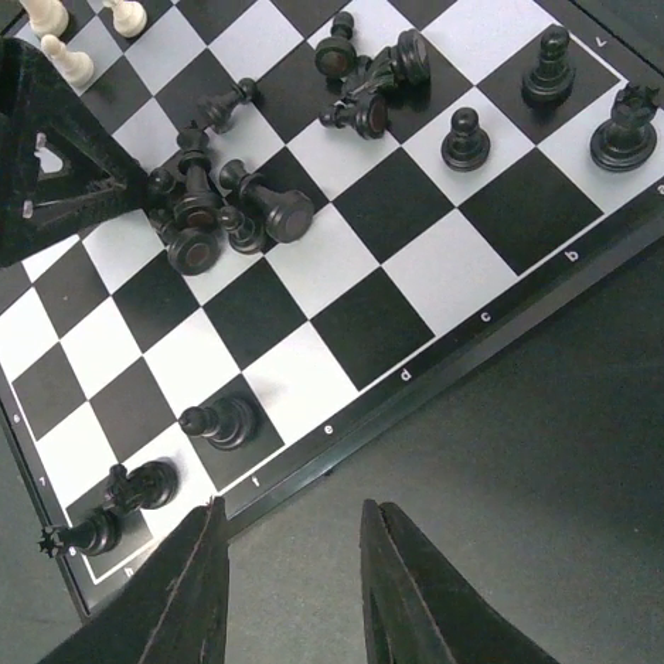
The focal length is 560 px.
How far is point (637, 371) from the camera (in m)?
0.172
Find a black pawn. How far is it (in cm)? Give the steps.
Pixel: (467, 142)
Opposite edges: (447, 133), (489, 148)
Apparent size = √((489 − 447)² + (148 − 133)²) = 45 px
Actual size ≈ 1.5 cm
Depth = focal length × actual size ÷ apparent size = 560 × 1.5 ÷ 45 = 18.7 cm
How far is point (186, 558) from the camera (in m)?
0.071
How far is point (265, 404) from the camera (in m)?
0.199
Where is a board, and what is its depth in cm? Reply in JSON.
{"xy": [426, 265], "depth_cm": 18.6}
